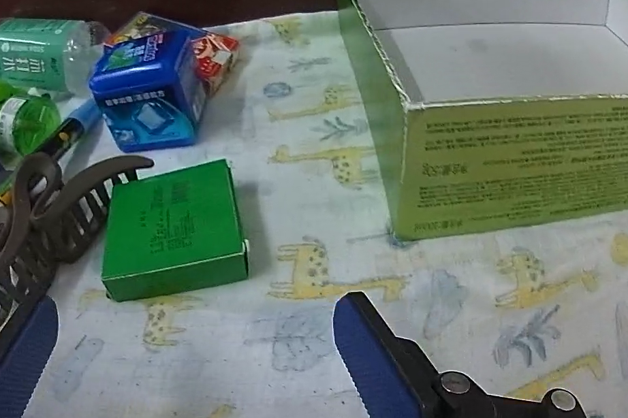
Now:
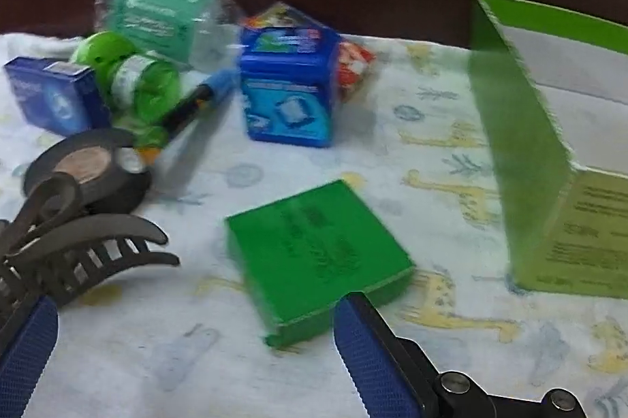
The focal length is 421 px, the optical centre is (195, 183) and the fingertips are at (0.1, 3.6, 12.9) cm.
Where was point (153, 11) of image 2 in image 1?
[25, 50]
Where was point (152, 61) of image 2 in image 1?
[25, 100]
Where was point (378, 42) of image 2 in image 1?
[243, 27]
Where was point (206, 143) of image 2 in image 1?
[84, 165]
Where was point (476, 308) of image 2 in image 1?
[353, 271]
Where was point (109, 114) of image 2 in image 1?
out of view
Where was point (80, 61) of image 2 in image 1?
out of view
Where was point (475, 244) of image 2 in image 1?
[350, 205]
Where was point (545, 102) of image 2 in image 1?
[383, 47]
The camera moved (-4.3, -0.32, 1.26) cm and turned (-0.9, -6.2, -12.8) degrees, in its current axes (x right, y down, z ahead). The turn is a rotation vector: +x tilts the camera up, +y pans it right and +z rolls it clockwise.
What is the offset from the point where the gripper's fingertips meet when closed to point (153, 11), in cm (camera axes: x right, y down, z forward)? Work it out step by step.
Match in image 1: (25, 50)
Lens distortion: too large to triangulate
Depth by eye: about 29.9 cm
Right of the camera: about -3.2 cm
Down from the camera: about -13.1 cm
From the fingertips = (right, down, depth) - fingertips = (-3.2, -13.1, 29.9) - (0.1, 3.6, 12.9) = (-3.3, -16.7, 17.0) cm
Between the fingers? no
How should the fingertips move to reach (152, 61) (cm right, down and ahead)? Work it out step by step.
Match in image 1: (25, 100)
Lens distortion: too large to triangulate
Depth by eye: about 25.8 cm
Right of the camera: about -2.7 cm
Down from the camera: about -7.7 cm
From the fingertips = (right, down, depth) - fingertips = (-2.7, -7.7, 25.8) - (0.1, 3.6, 12.9) = (-2.8, -11.3, 12.9) cm
Between the fingers? no
